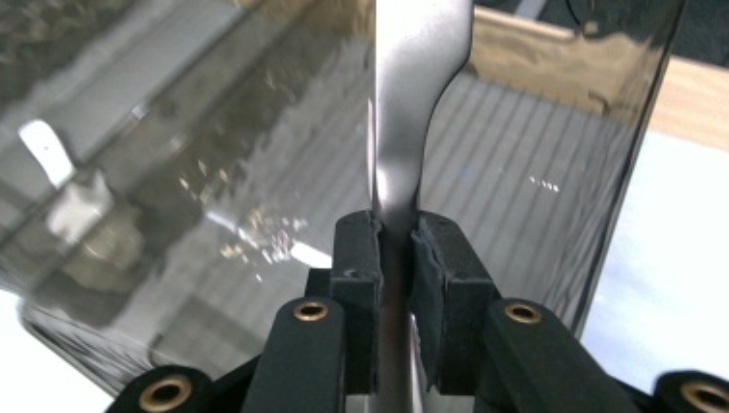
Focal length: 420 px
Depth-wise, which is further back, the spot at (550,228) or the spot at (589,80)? the spot at (589,80)
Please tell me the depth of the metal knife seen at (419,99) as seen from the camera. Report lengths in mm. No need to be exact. approximately 87 mm
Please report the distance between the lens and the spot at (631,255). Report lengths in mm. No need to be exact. approximately 204 mm
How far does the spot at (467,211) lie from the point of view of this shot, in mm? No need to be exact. approximately 222 mm
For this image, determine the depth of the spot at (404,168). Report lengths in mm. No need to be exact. approximately 88 mm
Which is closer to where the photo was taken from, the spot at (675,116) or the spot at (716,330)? the spot at (716,330)
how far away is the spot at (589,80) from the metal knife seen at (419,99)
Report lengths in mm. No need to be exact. approximately 205 mm
